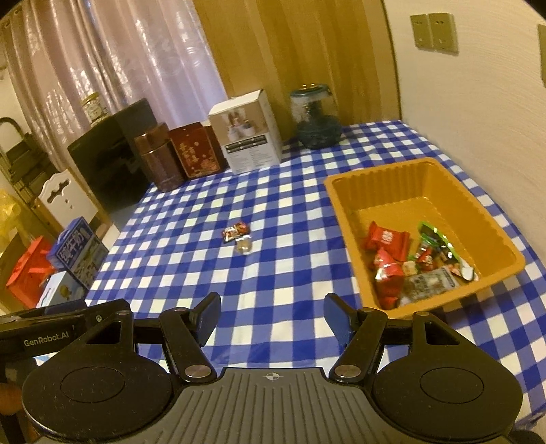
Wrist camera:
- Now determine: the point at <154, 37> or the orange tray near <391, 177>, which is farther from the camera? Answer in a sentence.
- Between the point at <154, 37> and the orange tray near <391, 177>, the greater distance from the camera belongs to the point at <154, 37>.
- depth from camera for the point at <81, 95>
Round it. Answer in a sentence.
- The z-distance from the camera to the point at <81, 95> is 1.21 m.
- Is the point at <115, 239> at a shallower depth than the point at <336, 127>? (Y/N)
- N
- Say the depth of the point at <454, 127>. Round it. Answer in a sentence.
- The camera's distance to the point at <454, 127> comes out to 0.42 m.
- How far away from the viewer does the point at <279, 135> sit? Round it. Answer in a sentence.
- The range from the camera to the point at <279, 135> is 0.71 m.
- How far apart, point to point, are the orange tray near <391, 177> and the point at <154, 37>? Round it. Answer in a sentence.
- Going straight from the orange tray near <391, 177> to the point at <154, 37> covers 1.60 m.
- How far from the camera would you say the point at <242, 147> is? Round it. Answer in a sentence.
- The distance between the lens and the point at <242, 147> is 0.62 m.
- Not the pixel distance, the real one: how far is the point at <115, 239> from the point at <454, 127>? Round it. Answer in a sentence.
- The point at <454, 127> lies at a distance from the point at <115, 239> of about 1.56 m.
